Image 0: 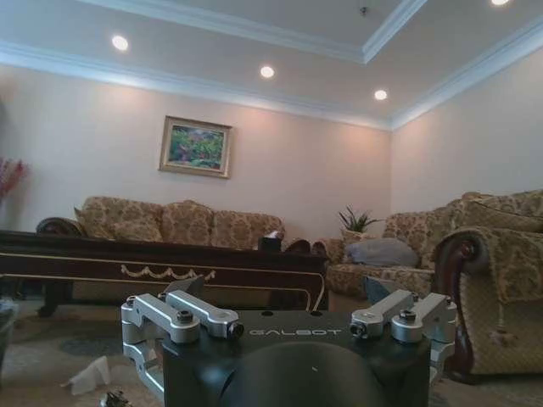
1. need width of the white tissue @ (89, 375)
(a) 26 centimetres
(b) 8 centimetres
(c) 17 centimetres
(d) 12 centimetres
(b)
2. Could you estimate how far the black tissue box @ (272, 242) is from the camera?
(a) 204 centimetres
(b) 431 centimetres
(a)
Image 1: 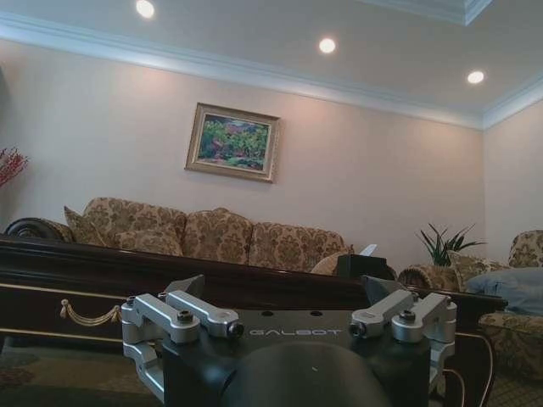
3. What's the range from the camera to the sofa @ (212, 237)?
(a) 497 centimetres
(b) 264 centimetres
(b)
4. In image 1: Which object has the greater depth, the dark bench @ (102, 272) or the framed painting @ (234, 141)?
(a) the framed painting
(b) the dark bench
(a)
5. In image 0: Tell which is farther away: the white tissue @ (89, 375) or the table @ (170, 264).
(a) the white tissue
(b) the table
(b)
